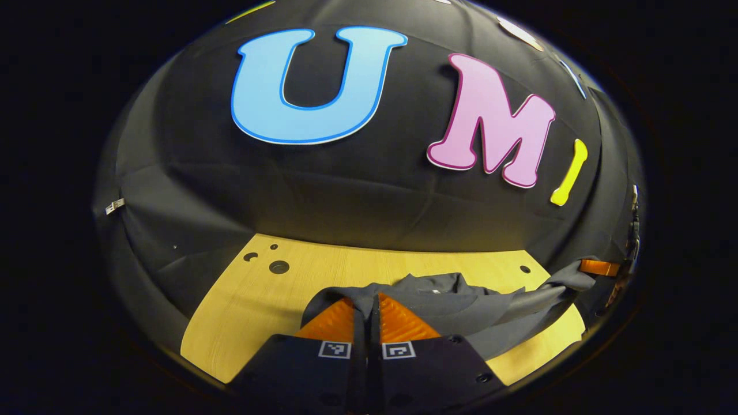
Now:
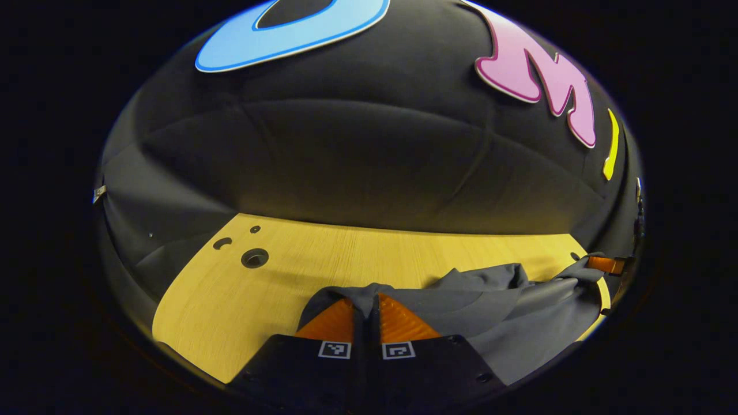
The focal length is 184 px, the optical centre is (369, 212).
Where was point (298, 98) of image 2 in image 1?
[319, 173]
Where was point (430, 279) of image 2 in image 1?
[396, 281]
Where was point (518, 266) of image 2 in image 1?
[458, 274]
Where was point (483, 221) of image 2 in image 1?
[435, 243]
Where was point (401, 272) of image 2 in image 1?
[378, 279]
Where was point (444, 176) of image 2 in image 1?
[403, 218]
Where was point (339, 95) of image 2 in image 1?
[343, 175]
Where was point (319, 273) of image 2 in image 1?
[324, 279]
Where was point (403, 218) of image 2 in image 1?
[378, 242]
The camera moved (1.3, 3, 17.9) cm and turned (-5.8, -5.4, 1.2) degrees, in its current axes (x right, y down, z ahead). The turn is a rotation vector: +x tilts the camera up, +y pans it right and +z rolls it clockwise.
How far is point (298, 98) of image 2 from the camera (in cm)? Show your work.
Same point in image 1: (319, 173)
Lens distortion: too large to triangulate
Depth by eye ≈ 16.2 cm
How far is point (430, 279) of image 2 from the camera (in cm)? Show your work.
Same point in image 1: (396, 281)
Lens distortion: too large to triangulate
Depth by eye ≈ 26.5 cm
